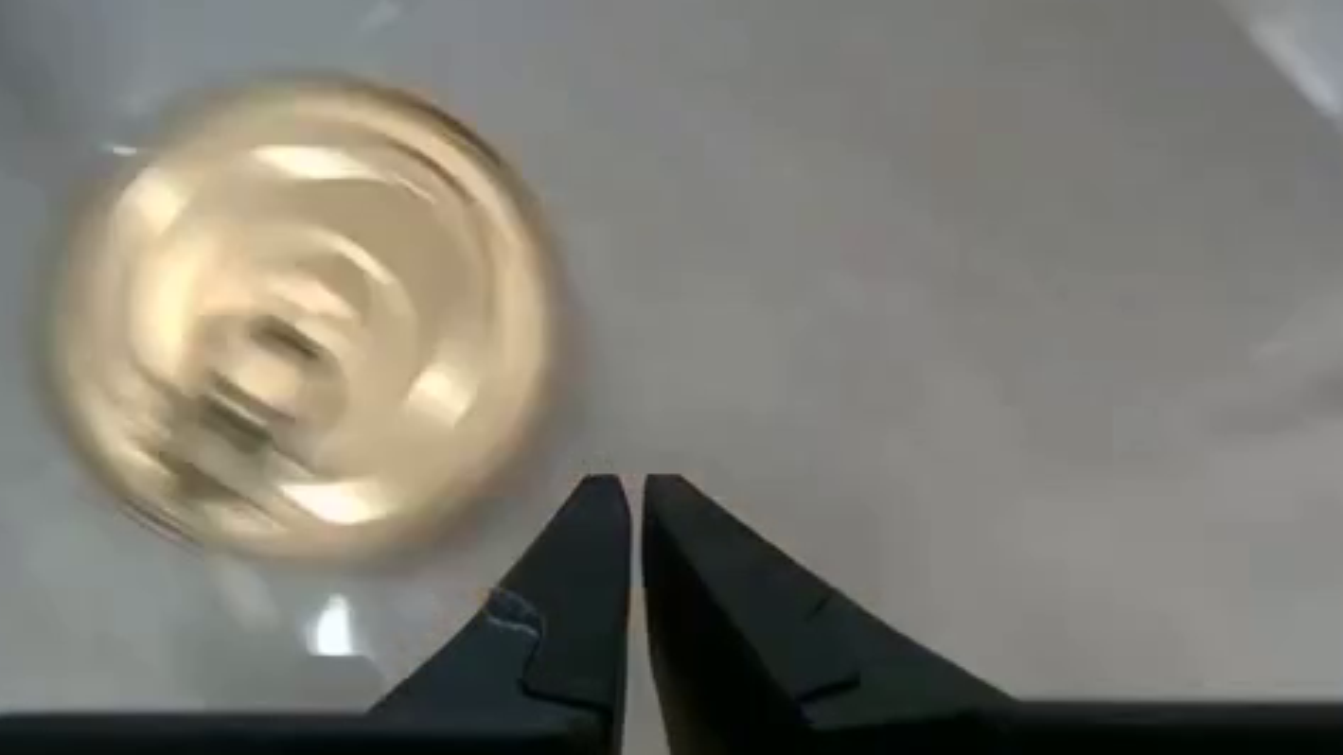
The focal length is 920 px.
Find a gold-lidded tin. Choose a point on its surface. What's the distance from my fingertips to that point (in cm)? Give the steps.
Where the fingertips would meet: at (662, 529), depth ≈ 10.9 cm
Gold-lidded tin: at (305, 310), depth ≈ 19.5 cm
Forward = object depth - fingertip depth = 19.5 - 10.9 = 8.6 cm
Right of the fingertips ≈ -6.7 cm
Down from the fingertips ≈ -3.2 cm
Distance = sqrt(forward^2 + right^2 + down^2) = sqrt(8.6^2 + (-6.7)^2 + (-3.2)^2) = 11.4 cm
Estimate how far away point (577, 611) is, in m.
0.071
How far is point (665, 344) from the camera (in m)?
0.205
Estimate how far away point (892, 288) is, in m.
0.212
